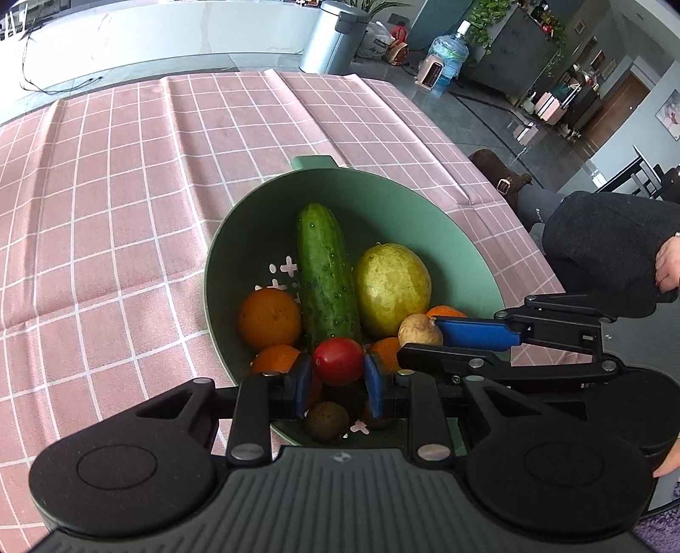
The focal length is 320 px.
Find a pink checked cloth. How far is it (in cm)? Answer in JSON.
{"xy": [119, 185], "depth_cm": 23.1}
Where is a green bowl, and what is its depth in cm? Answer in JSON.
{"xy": [251, 252], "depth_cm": 19.9}
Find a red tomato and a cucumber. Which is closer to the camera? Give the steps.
Red tomato: pixel (338, 357), depth ~ 14.0 cm
Cucumber: pixel (327, 285), depth ~ 19.2 cm
Comparison: 14.0 < 19.2
Closer: red tomato
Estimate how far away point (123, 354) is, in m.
0.173
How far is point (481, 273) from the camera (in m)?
0.222
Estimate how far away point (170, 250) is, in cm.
22.2
